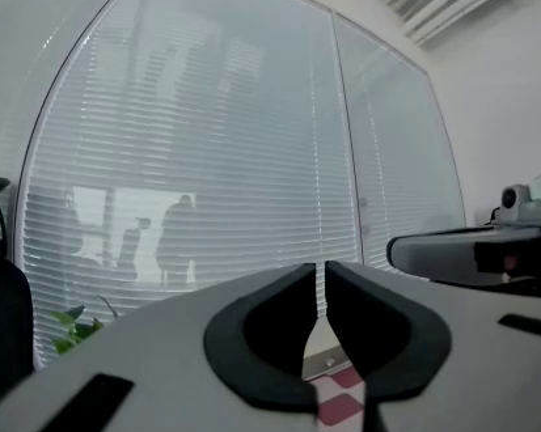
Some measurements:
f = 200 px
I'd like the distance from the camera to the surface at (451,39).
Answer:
~89.3cm.
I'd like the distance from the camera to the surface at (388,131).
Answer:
~82.6cm.
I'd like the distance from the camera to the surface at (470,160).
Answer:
~103.2cm.
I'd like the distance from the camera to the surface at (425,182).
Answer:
~89.6cm.
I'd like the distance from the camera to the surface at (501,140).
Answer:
~77.8cm.
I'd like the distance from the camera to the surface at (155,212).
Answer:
~52.0cm.
